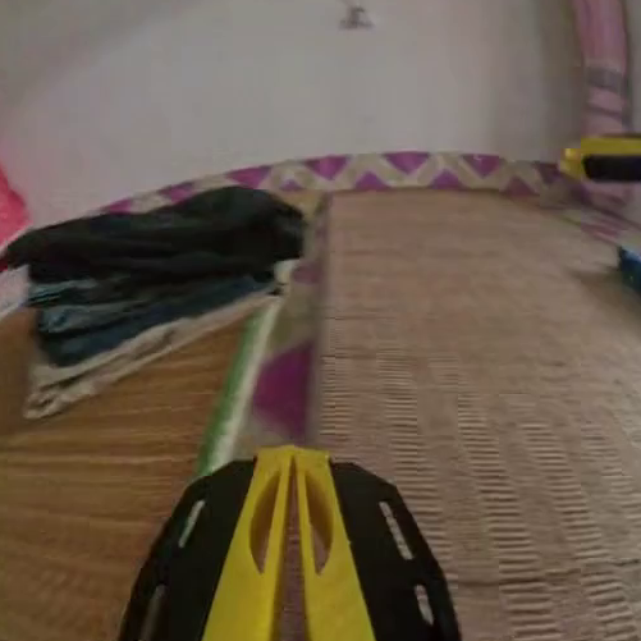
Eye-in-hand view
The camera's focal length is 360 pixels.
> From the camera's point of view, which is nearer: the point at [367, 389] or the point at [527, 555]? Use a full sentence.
Between the point at [527, 555] and the point at [367, 389], the nearer to the camera turns out to be the point at [527, 555].
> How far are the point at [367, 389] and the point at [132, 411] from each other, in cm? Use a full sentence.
The point at [367, 389] and the point at [132, 411] sit about 24.9 centimeters from each other.
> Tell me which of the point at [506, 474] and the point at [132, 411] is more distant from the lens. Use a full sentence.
Given the point at [506, 474] and the point at [132, 411], the farther one from the lens is the point at [132, 411].
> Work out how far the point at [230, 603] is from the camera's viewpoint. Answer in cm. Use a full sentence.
In camera coordinates, the point at [230, 603] has a depth of 5.5 centimeters.
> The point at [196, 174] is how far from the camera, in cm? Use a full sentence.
The picture puts the point at [196, 174] at a depth of 179.9 centimeters.
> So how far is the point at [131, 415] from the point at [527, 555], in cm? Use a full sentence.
Measured point to point, the point at [131, 415] and the point at [527, 555] are 38.4 centimeters apart.
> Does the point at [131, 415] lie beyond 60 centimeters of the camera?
no
